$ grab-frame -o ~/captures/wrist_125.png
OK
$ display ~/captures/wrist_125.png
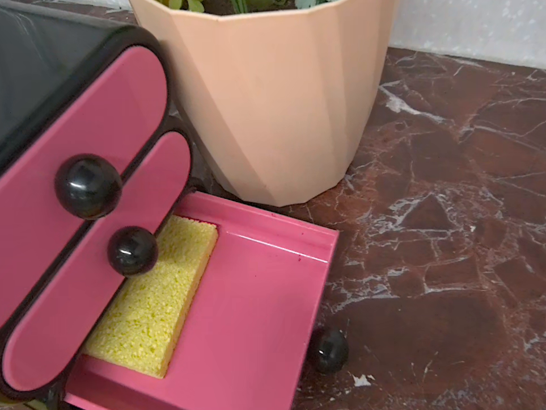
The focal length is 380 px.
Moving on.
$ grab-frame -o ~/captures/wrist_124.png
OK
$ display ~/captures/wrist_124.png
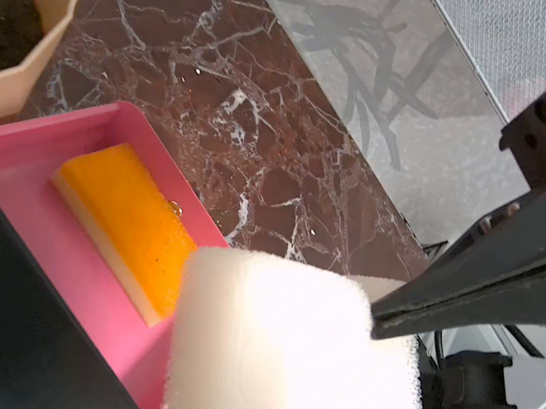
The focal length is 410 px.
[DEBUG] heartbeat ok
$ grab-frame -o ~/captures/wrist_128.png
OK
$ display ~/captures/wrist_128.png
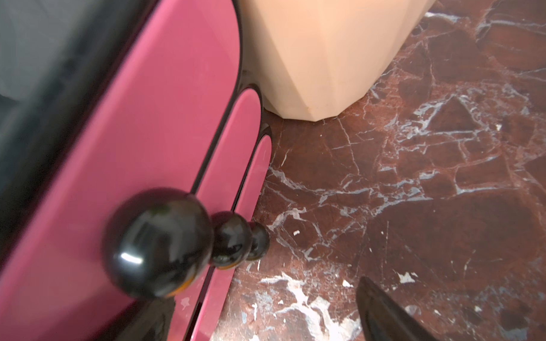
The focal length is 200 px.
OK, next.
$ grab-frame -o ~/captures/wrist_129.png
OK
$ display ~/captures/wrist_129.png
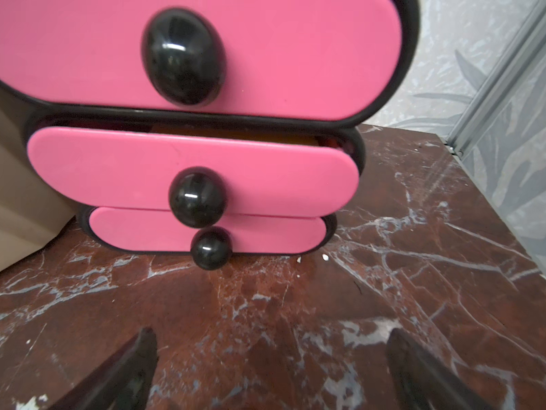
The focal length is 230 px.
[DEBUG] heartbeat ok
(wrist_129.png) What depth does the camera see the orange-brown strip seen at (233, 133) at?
The depth is 11.7 centimetres.
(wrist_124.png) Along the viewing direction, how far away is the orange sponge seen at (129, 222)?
Somewhere near 27.0 centimetres.
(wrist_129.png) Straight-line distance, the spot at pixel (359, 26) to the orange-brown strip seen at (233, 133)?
Close to 6.8 centimetres.
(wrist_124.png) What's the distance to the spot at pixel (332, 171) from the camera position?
Roughly 64.7 centimetres from the viewpoint.
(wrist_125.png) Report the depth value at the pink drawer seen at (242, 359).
It's roughly 27.5 centimetres from the lens.
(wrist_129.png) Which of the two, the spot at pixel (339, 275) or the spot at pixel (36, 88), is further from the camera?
Probably the spot at pixel (339, 275).
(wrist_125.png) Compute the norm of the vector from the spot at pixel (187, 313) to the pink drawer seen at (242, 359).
It's about 5.6 centimetres.
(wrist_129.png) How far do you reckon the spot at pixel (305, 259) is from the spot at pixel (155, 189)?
Estimated: 13.9 centimetres.
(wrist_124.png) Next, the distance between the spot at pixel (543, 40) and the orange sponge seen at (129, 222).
That's roughly 57.1 centimetres.
